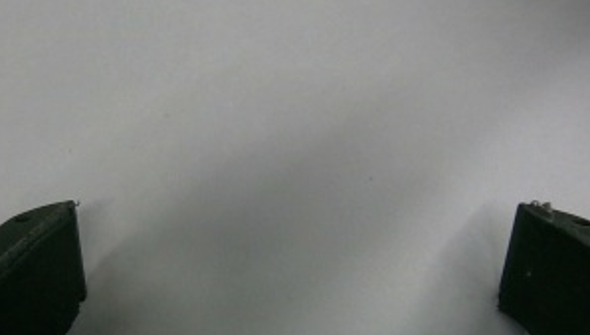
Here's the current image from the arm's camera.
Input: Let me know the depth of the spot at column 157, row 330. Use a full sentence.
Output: Relative to the camera, the spot at column 157, row 330 sits at a depth of 0.097 m.
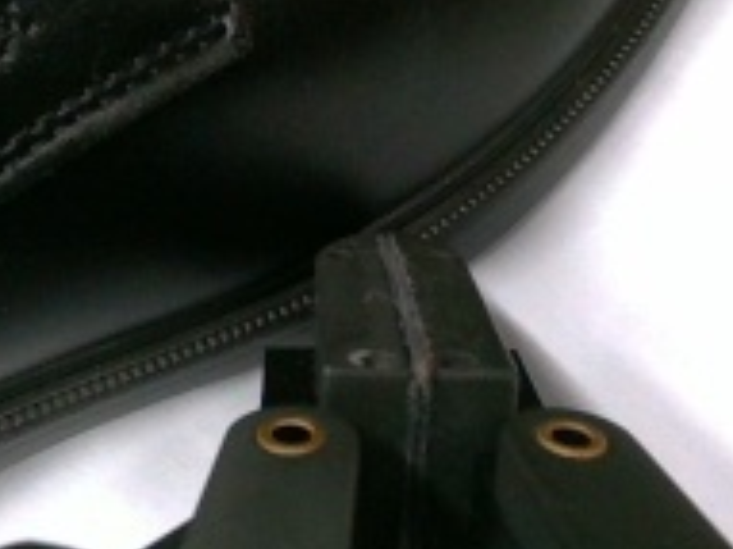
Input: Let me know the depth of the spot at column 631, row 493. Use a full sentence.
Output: Relative to the camera, the spot at column 631, row 493 sits at a depth of 0.065 m.
